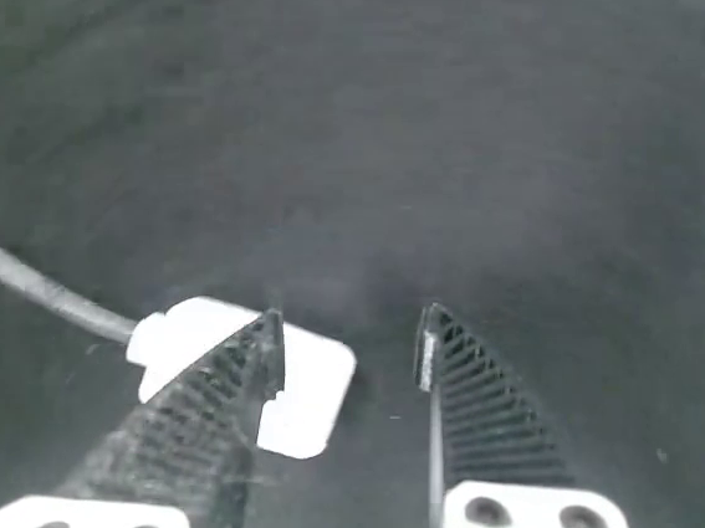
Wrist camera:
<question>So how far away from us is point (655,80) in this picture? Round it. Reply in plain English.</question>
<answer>Point (655,80) is at a depth of 17 cm.</answer>
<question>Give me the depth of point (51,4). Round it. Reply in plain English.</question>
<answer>Relative to the camera, point (51,4) sits at a depth of 16 cm.</answer>
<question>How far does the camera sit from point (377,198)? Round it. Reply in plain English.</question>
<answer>From the lens, point (377,198) is about 16 cm away.</answer>
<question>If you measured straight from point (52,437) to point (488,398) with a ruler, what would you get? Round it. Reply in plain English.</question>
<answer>The distance separating point (52,437) and point (488,398) is roughly 12 cm.</answer>
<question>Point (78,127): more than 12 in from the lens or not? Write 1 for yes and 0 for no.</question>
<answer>0</answer>
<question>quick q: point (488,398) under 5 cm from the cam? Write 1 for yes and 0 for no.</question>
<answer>0</answer>
